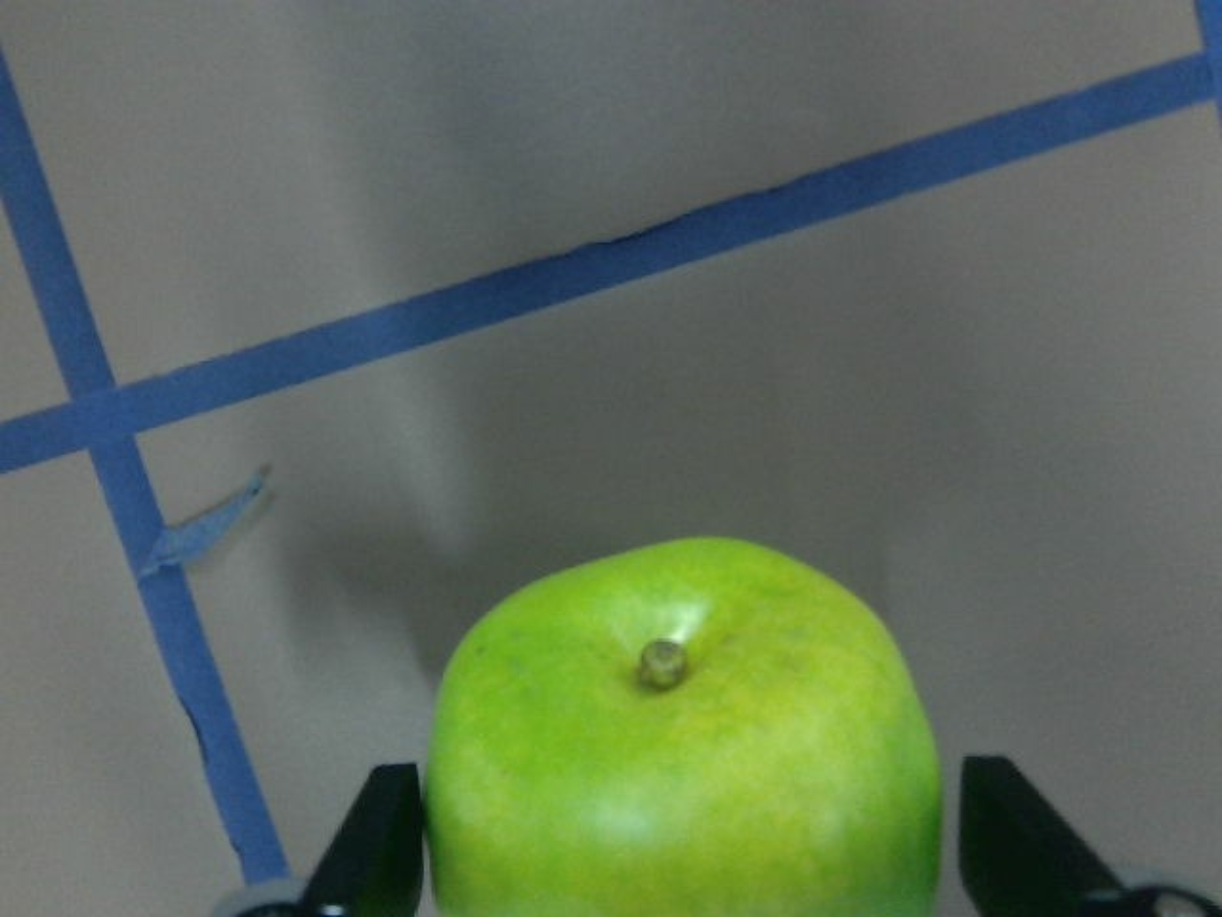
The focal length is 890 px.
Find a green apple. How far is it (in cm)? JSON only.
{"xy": [680, 730], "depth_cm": 12.1}
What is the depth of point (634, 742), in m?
0.120
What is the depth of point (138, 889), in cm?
18.4
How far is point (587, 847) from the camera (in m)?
0.114
